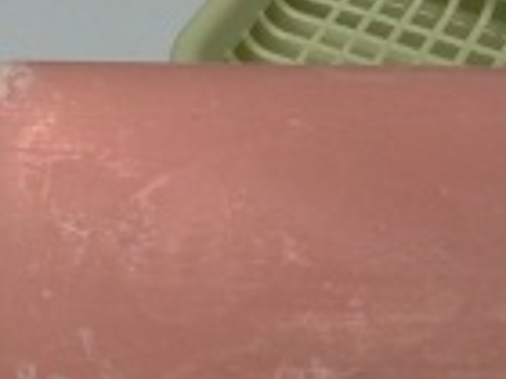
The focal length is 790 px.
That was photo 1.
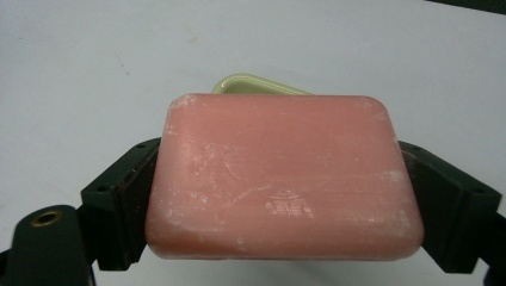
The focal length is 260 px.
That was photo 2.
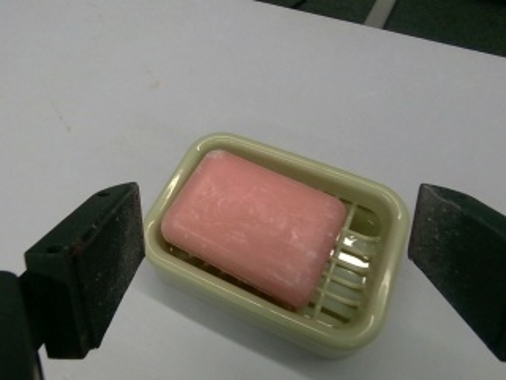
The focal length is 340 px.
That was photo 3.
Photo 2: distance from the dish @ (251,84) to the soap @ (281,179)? 125 mm
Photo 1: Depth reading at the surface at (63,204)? 77 mm
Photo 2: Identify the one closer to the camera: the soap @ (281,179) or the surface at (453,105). The soap @ (281,179)
